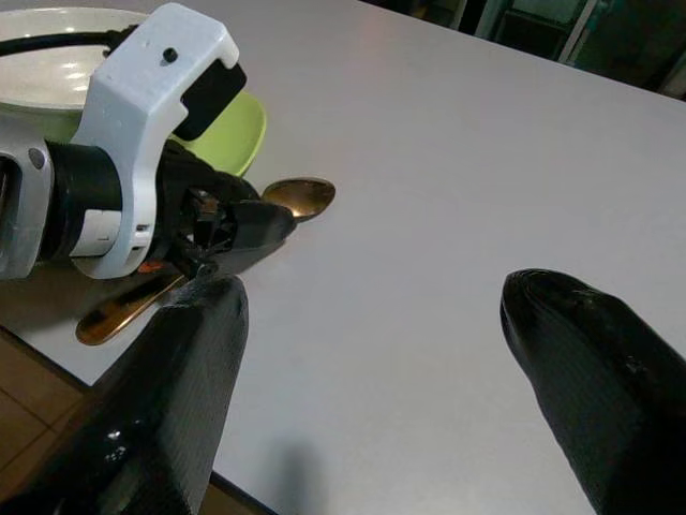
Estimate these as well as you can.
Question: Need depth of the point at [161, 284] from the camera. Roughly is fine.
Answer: Its depth is about 9 in.

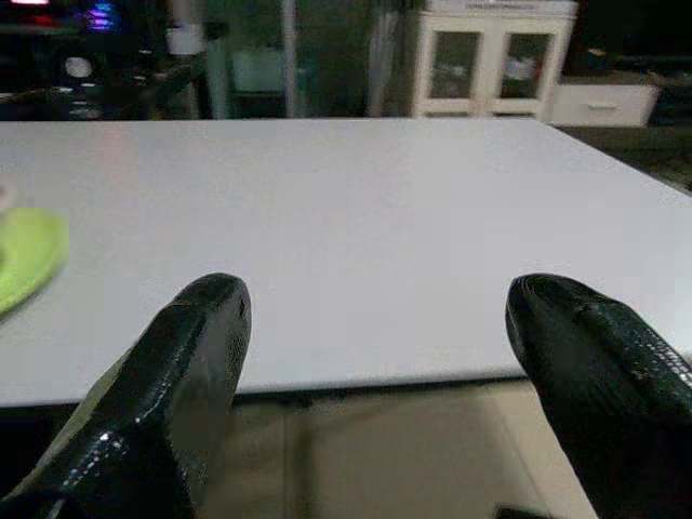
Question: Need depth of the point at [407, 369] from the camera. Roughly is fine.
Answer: Its depth is about 10 in.

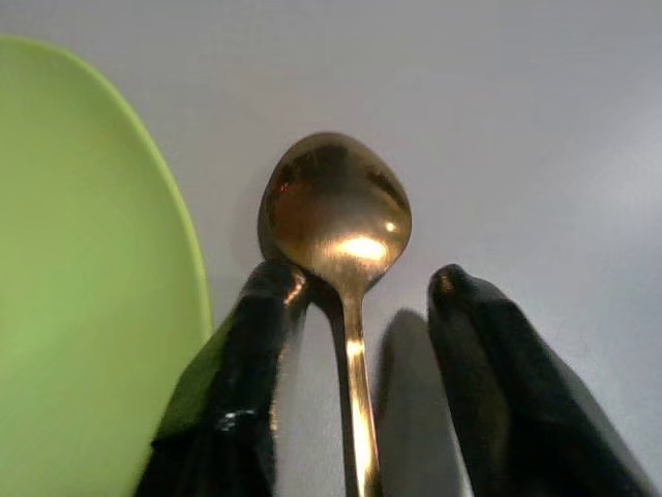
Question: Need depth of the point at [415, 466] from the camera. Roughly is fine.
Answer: Its depth is about 4 in.

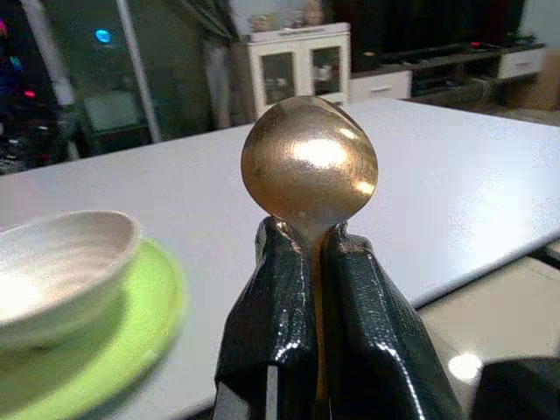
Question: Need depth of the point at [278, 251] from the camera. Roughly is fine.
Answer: Its depth is about 3 in.

